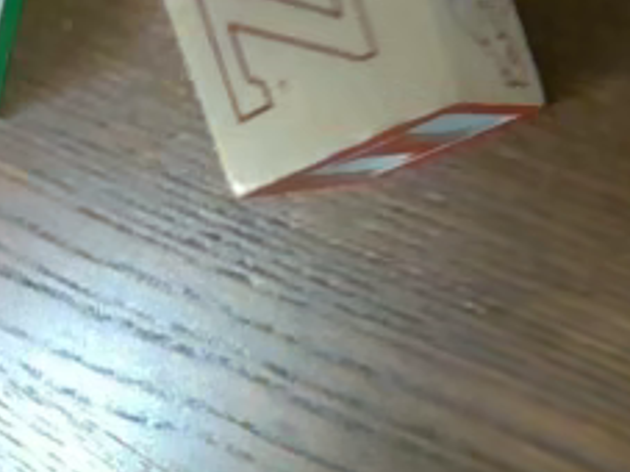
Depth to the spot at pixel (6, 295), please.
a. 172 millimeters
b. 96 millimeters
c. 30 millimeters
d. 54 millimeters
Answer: a
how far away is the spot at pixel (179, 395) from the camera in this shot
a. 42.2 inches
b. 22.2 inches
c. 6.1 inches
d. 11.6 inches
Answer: c
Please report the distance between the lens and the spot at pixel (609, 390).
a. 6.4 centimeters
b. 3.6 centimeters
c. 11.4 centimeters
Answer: c
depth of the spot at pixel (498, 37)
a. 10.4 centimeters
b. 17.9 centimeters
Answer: a
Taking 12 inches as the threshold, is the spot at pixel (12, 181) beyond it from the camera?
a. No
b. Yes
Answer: a
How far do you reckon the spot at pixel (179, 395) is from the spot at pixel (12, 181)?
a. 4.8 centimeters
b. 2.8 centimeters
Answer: a
